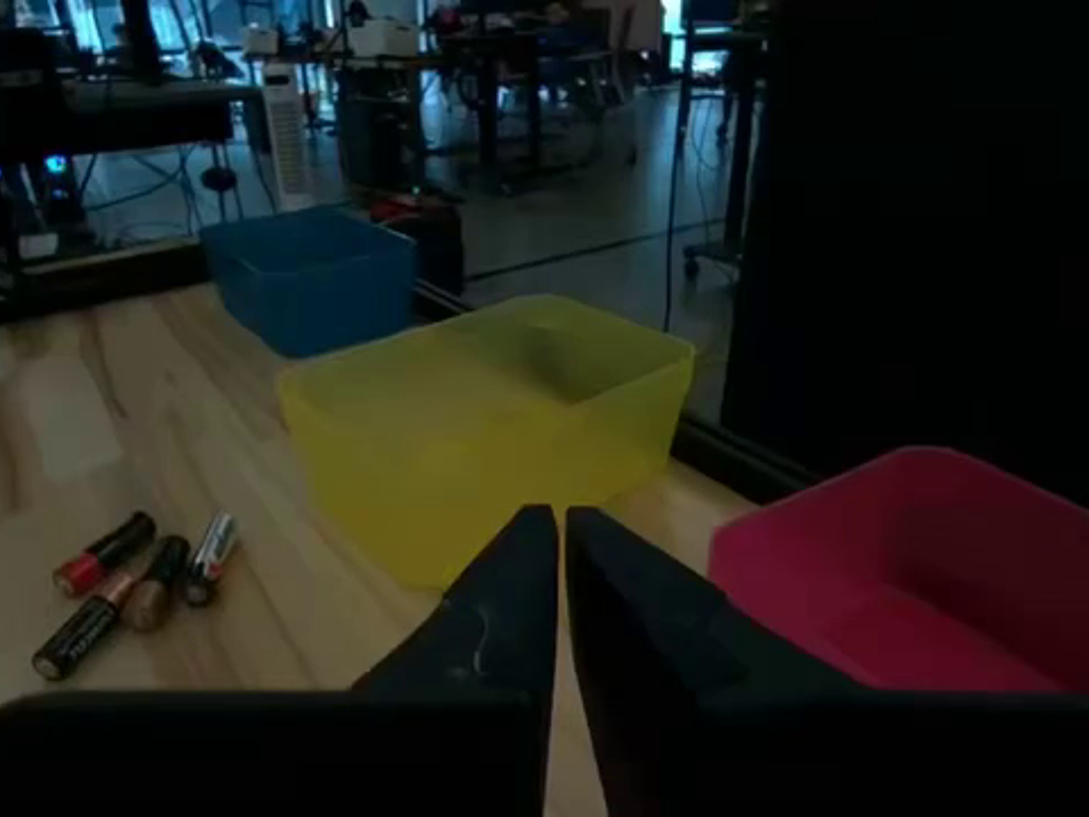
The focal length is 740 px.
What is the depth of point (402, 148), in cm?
448.1
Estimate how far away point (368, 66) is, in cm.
460.8
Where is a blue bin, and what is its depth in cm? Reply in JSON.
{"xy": [330, 268], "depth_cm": 52.4}
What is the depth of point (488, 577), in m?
0.079
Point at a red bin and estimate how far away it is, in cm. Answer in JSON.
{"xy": [949, 582], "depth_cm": 27.5}
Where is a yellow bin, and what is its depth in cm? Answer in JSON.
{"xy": [482, 443], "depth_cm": 30.3}
